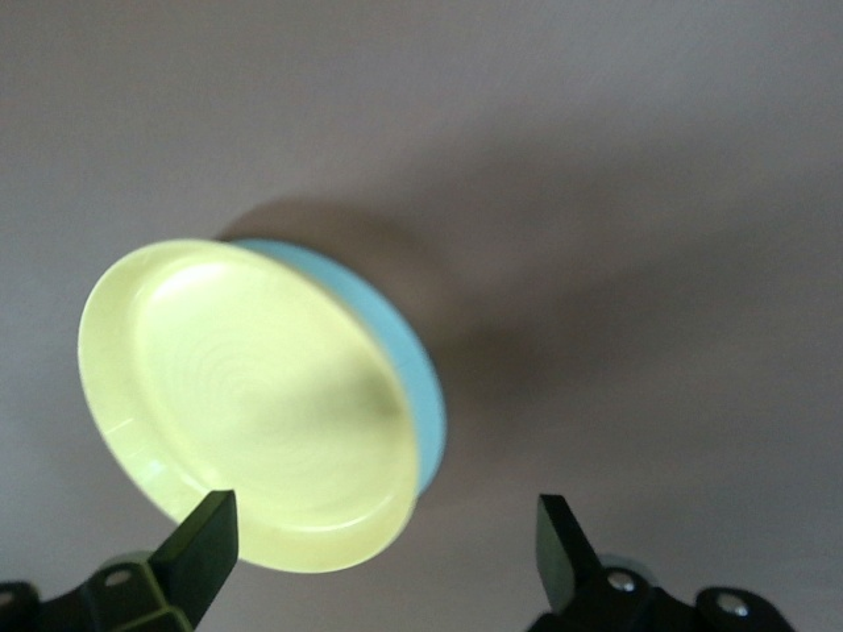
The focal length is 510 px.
| camera-to-yellow plate @ (232, 378) distance (millimetres) | 247 |
| gripper-frame vertical shift to the yellow plate @ (232, 378) (millimetres; use signs: + is down) | -20 |
| the yellow plate @ (232, 378) side-to-side offset from the fingertips (millimetres; positive means right) | -82 |
